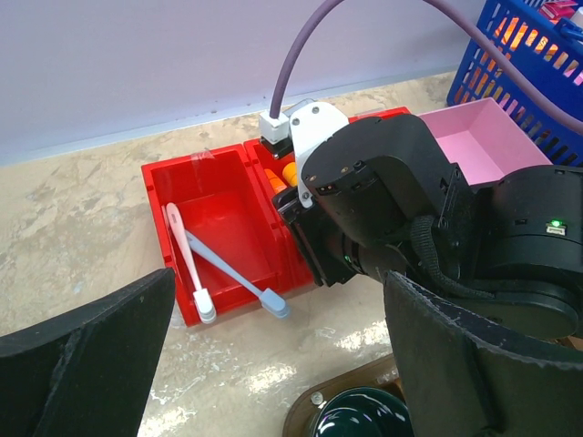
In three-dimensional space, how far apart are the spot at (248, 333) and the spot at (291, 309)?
2.2 inches
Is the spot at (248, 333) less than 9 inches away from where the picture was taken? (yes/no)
no
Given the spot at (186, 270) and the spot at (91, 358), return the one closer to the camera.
the spot at (91, 358)
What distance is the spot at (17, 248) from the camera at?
16.3 inches
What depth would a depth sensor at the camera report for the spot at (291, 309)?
16.4 inches
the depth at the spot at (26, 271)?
15.8 inches
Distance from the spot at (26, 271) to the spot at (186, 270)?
7.3 inches
